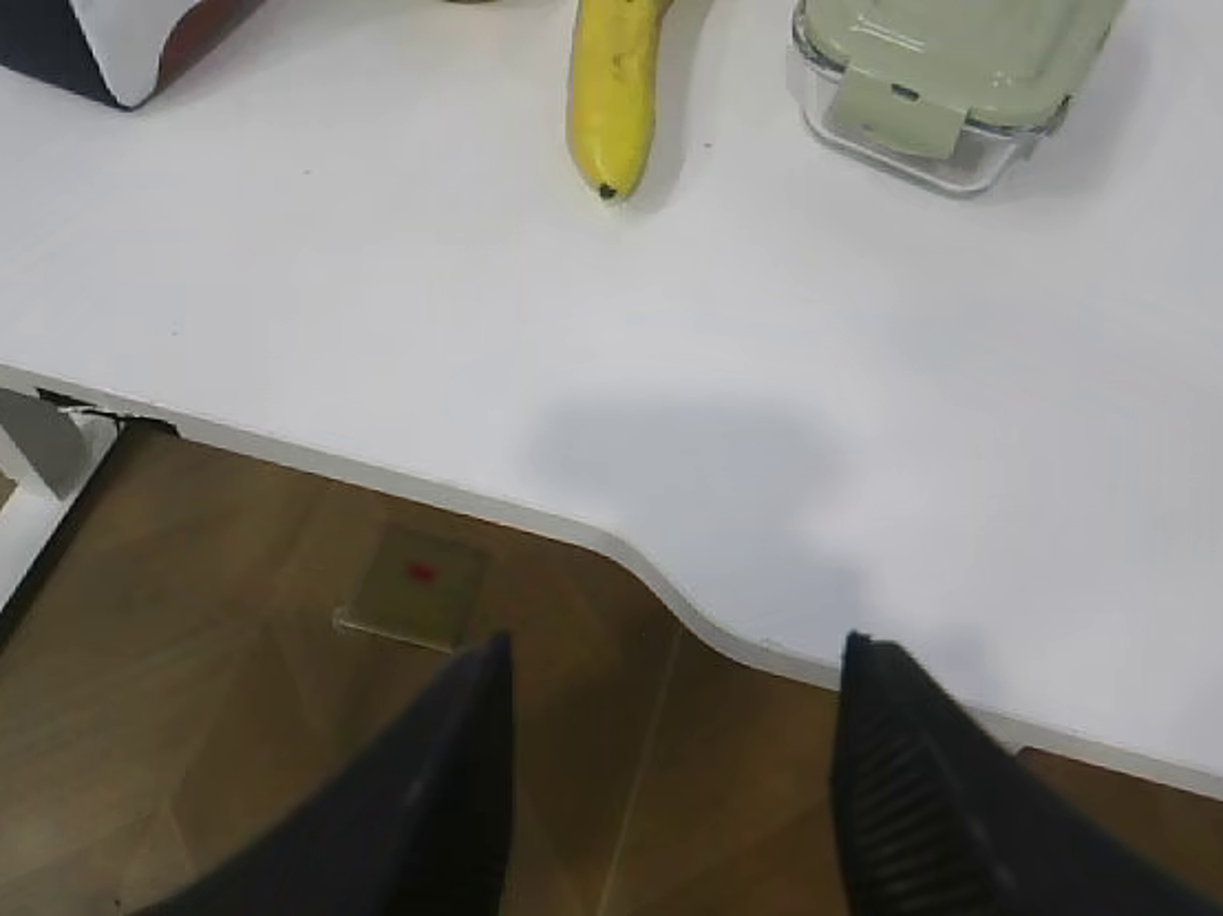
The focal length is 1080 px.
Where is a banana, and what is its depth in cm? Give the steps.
Pixel: (619, 32)
Endpoints: (572, 91), (653, 101)
Apparent size = sqrt((653 - 572)^2 + (101 - 91)^2) = 82 px
Real size ≈ 3.0 cm
Distance from the camera = focal length * real size / apparent size = 1080 * 3.0 / 82 = 39.5 cm
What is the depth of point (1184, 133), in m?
0.464
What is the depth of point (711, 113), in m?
0.441
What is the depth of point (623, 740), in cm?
112.5
